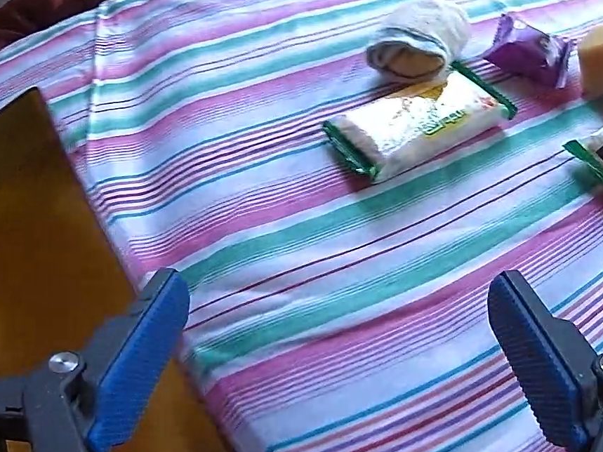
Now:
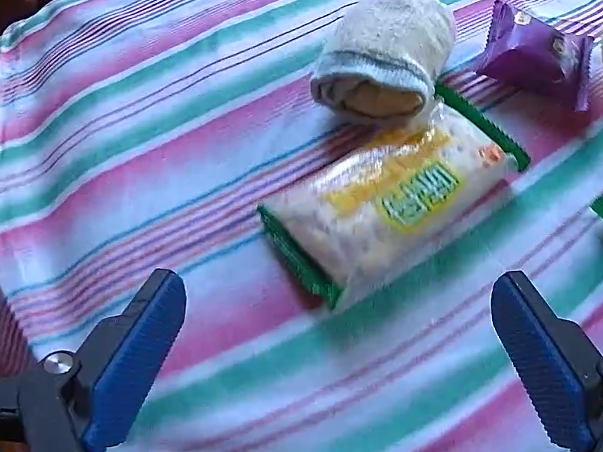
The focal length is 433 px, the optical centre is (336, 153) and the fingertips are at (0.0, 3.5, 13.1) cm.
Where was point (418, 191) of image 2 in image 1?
[436, 115]
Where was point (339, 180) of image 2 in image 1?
[382, 106]
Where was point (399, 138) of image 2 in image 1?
[425, 87]
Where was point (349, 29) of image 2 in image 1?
[395, 16]
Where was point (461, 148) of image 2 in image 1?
[468, 97]
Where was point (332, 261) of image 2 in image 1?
[375, 151]
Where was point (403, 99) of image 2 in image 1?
[429, 61]
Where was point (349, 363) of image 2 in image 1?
[379, 229]
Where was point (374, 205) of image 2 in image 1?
[406, 120]
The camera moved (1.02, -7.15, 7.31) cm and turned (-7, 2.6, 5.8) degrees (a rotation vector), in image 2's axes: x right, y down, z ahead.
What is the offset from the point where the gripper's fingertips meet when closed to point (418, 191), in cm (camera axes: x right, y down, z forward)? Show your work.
Same point in image 1: (436, 115)
Lens distortion: small
With the camera's turn undone = (436, 115) rotated by (7, -2.6, -5.8) degrees = (410, 52)
Parallax in y = 52 - 191 = -139 px
Pixels from centre = 52 - 153 = -101 px
Depth = (focal length × move down - pixels from centre × move ahead) / parallax = (433 × (-7.15) - (-101) × 7.31) / (-139) = (-3095.95 - (-738.31)) / (-139) = -2357.64 / (-139) = 17.0 cm
Right of the camera = (x - centre x) × depth / focal length = (418 - 336) × 17.0 / 433 = 3.2 cm
Down from the camera = (y - centre y) × depth / focal length = (191 - 153) × 17.0 / 433 = 1.5 cm
Offset = (right, down, depth) - fingertips = (3.2, 1.5, 17.0) - (0.0, 3.5, 13.1) = (3.2, -2.0, 3.9) cm
If I closed now, would that point be between the fingertips? no
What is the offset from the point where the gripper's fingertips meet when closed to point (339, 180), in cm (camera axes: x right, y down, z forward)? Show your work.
Same point in image 1: (382, 106)
Lens distortion: small
With the camera's turn undone = (382, 106) rotated by (7, -2.6, -5.8) degrees = (355, 48)
Parallax in y = 48 - 180 = -132 px
Pixels from centre = 48 - 153 = -105 px
Depth = (focal length × move down - pixels from centre × move ahead) / parallax = (433 × (-7.15) - (-105) × 7.31) / (-132) = (-3095.95 - (-767.55)) / (-132) = -2328.4 / (-132) = 17.6 cm
Right of the camera = (x - centre x) × depth / focal length = (339 - 336) × 17.6 / 433 = 0.1 cm
Down from the camera = (y - centre y) × depth / focal length = (180 - 153) × 17.6 / 433 = 1.1 cm
Offset = (right, down, depth) - fingertips = (0.1, 1.1, 17.6) - (0.0, 3.5, 13.1) = (0.1, -2.4, 4.5) cm
If I closed now, would that point be between the fingertips? no
